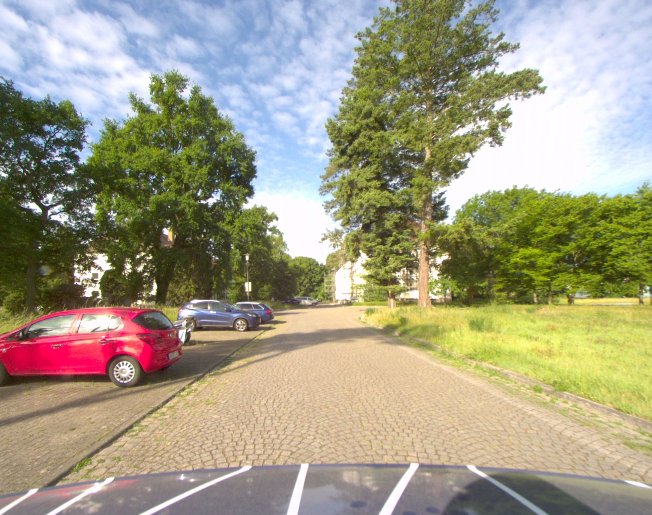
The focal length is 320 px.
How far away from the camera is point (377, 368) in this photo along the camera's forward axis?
23.7ft

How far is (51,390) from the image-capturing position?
18.8ft

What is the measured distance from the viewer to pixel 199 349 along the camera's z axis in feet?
34.8

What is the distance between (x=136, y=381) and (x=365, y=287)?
53.0 metres

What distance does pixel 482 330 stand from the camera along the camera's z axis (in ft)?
38.4

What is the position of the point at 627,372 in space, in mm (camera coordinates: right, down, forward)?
(5885, 2279, 6525)

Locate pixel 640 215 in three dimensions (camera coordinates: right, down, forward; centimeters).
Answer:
(2466, -304, 2811)

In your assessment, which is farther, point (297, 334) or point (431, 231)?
point (431, 231)

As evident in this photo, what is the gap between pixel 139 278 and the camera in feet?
108

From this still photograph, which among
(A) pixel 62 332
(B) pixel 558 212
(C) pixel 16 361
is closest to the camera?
(C) pixel 16 361

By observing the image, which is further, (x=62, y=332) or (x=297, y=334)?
(x=297, y=334)

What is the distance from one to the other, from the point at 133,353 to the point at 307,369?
3.60m

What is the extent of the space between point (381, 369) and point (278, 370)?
2374mm

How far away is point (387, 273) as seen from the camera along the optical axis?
90.4ft

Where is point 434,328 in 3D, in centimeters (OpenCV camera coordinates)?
(416, 280, 1262)

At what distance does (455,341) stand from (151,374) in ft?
27.7

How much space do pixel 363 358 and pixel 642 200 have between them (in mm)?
32734

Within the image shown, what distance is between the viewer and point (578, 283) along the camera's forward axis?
35110 mm

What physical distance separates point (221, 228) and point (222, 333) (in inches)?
813

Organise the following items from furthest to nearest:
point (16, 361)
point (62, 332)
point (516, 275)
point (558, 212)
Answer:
point (516, 275) > point (558, 212) > point (62, 332) > point (16, 361)

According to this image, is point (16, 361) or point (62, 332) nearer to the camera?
point (16, 361)

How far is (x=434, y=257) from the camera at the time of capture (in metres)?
30.8

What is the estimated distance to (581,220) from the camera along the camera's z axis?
31.9 metres
